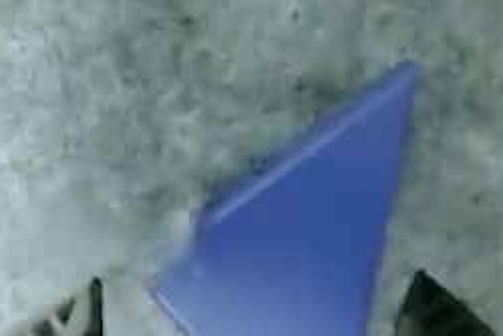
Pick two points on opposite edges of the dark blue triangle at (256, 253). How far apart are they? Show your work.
Real size ≈ 2.7 cm
Opposite edges: (191, 239), (376, 280)
Size in the image = √((376 − 191)² + (280 − 239)²) = 189 px
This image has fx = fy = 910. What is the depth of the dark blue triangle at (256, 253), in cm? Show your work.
Distance from the camera = focal length × real size ÷ size in the image = 910 × 2.7 ÷ 189 = 13.0 cm
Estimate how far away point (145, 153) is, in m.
0.134
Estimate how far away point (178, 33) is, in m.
0.130
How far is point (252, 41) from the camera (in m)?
0.131
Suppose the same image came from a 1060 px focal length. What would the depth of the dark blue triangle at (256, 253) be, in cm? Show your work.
Distance from the camera = focal length × real size ÷ size in the image = 1060 × 2.7 ÷ 189 = 15.1 cm
